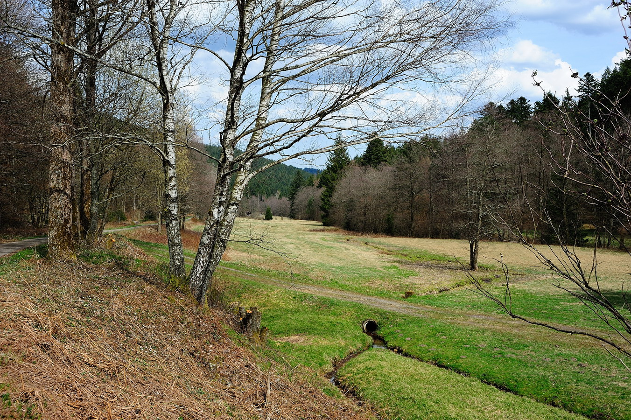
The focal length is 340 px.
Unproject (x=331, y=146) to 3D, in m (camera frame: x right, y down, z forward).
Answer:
(0.29, -1.17, 6.27)

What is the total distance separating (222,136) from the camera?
6.83m

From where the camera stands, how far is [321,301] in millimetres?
15391

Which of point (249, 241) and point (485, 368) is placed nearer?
point (249, 241)

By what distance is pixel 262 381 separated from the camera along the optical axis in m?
5.52

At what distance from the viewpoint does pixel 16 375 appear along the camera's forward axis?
3.35 meters

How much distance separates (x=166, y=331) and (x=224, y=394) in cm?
162

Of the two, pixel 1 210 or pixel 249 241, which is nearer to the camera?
pixel 249 241

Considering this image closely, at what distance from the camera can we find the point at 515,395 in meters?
8.12

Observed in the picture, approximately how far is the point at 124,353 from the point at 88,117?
34.5ft

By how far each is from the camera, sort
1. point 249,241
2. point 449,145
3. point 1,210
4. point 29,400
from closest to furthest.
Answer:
1. point 29,400
2. point 249,241
3. point 449,145
4. point 1,210

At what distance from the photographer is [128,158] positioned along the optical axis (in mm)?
14898

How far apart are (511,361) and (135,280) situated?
10.3 meters

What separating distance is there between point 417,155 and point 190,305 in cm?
4113

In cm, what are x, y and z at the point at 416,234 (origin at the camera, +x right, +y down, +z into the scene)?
(1459, 347, 4912)

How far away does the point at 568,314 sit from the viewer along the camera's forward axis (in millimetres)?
14172

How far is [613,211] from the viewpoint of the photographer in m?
2.93

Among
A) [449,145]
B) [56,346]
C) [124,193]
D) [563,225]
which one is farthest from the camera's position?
[563,225]

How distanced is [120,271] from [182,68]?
481 cm

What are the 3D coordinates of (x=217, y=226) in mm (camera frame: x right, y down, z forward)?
(-2038, 345, 7090)

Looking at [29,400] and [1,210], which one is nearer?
[29,400]

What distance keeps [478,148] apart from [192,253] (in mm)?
19098

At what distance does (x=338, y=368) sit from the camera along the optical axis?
992cm
